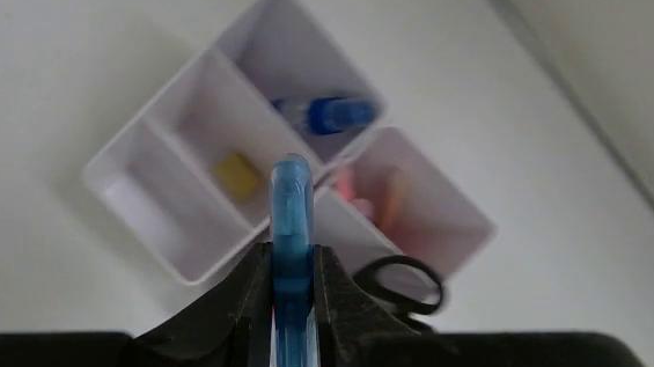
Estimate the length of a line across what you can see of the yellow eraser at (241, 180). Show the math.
Physical span ≈ 3.4 cm
Edge pixels: (224, 159), (252, 194)
Span in the image = √((252 - 224)² + (194 - 159)²) = 45 px
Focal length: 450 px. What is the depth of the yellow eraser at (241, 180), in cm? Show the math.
Depth = focal length · physical span / span in the image = 450 · 3.4 / 45 = 34.0 cm
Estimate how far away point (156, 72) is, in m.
0.348
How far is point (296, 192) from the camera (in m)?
0.142
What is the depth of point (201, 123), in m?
0.345
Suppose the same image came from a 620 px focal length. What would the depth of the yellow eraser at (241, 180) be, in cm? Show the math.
Depth = focal length · physical span / span in the image = 620 · 3.4 / 45 = 46.8 cm
